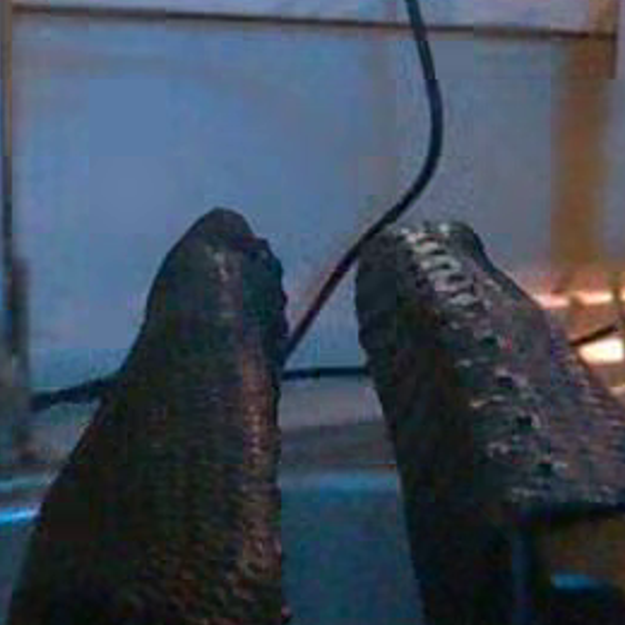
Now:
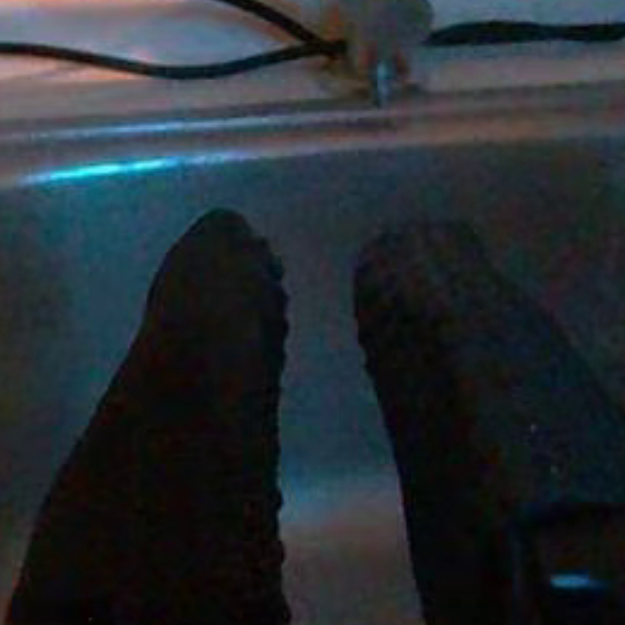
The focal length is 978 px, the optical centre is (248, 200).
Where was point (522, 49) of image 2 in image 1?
hidden
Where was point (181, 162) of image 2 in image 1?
out of view
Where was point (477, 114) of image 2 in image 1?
hidden
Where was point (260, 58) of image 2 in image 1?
out of view
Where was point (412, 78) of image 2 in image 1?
[32, 446]
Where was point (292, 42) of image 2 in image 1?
out of view
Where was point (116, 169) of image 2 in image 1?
out of view
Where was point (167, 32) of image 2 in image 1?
out of view
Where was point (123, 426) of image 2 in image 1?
on the gripper
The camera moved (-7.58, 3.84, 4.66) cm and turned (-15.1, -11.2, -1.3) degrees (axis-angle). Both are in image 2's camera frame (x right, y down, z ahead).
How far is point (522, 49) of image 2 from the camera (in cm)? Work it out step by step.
Match in image 1: hidden, so can't triangulate
Depth by eye ≈ 43.7 cm
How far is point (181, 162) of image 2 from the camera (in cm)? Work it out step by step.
Match in image 1: out of view, so can't triangulate
Depth by eye ≈ 34.4 cm
